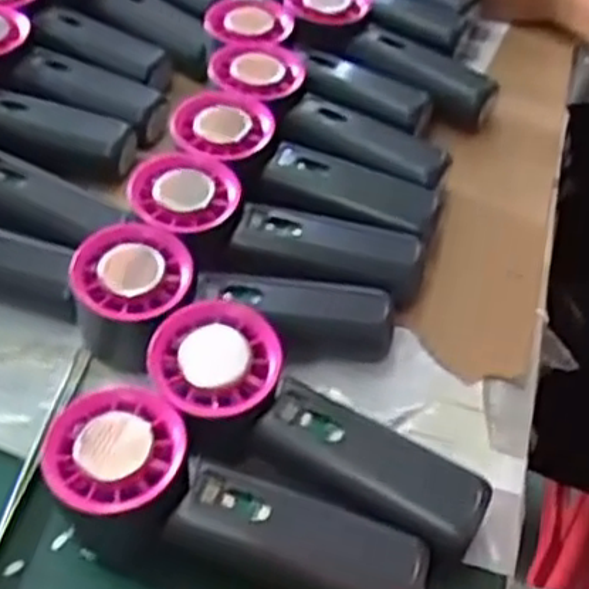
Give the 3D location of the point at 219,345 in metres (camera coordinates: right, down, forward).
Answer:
(-0.033, 0.022, 0.394)

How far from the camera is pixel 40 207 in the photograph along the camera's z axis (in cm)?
48.9

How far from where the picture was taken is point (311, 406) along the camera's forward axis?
0.393 metres

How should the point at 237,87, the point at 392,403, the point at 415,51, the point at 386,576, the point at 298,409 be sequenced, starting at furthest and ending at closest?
the point at 415,51 → the point at 237,87 → the point at 392,403 → the point at 298,409 → the point at 386,576

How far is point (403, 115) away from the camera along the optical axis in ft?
1.779

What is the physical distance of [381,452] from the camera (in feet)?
1.265

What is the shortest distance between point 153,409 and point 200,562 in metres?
0.065

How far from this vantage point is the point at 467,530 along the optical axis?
1.224 ft

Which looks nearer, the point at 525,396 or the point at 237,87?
the point at 525,396

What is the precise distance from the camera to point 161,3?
2.055 ft

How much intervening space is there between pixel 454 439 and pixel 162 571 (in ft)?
0.483

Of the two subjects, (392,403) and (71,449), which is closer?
(71,449)

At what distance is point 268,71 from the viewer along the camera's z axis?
0.529 metres

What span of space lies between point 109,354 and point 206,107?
0.505ft

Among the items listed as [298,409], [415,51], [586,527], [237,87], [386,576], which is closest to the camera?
[386,576]

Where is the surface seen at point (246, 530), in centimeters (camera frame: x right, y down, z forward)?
(-1.9, 9.3, 36.0)

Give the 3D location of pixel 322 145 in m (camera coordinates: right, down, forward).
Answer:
(0.016, -0.087, 0.511)

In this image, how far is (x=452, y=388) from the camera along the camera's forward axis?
0.444 meters

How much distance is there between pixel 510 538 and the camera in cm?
39.4

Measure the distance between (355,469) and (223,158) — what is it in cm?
18.7

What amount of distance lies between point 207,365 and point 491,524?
5.54 inches

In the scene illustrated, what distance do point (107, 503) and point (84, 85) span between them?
30.9 cm

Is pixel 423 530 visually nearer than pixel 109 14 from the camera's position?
Yes
